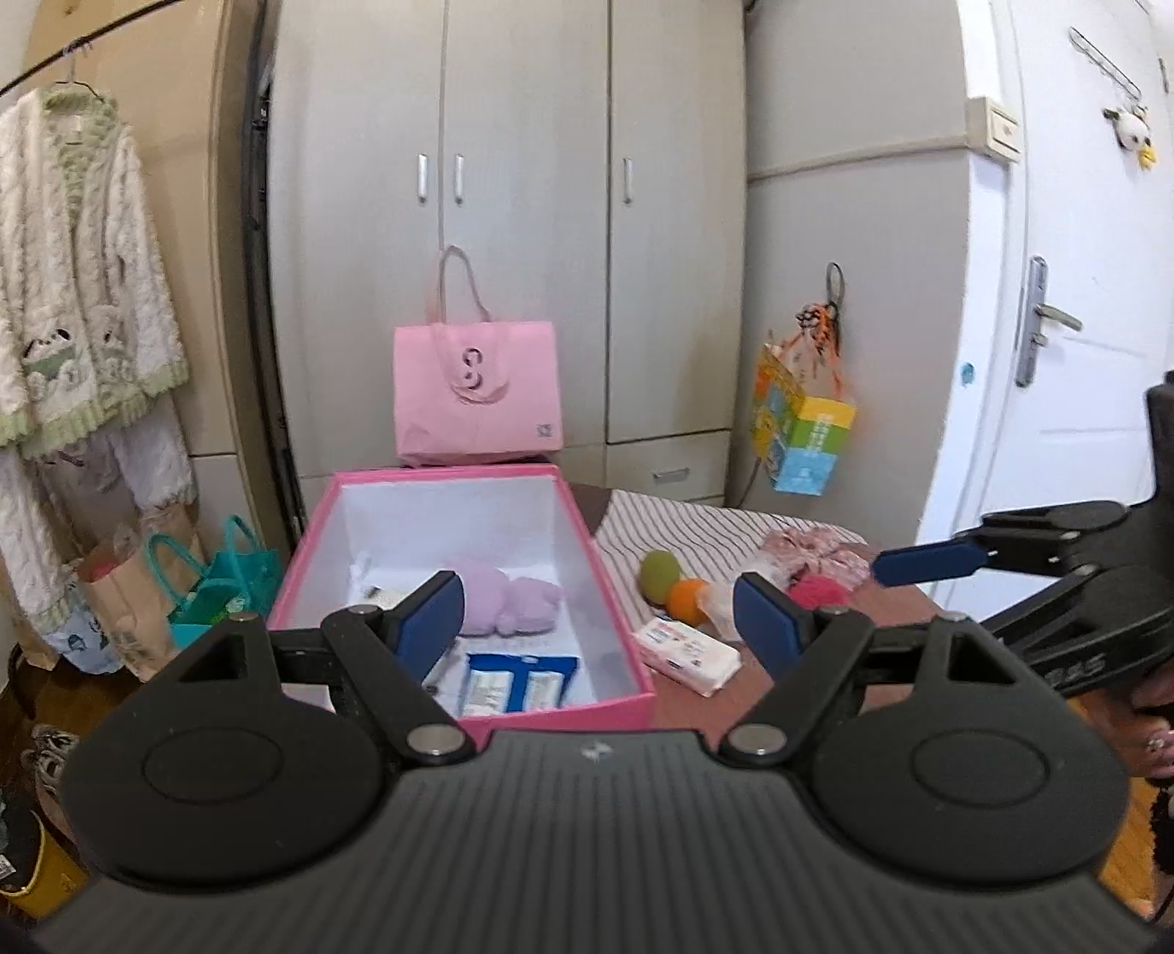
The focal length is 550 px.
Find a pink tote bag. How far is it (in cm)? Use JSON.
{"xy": [478, 393], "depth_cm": 100.1}
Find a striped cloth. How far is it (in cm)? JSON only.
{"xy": [705, 533], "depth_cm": 61.9}
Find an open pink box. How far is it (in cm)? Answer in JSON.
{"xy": [621, 705], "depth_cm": 23.3}
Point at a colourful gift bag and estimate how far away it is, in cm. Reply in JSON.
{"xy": [804, 434], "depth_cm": 90.6}
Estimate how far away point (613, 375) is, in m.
1.21
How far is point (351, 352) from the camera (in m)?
1.00
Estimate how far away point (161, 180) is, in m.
0.80
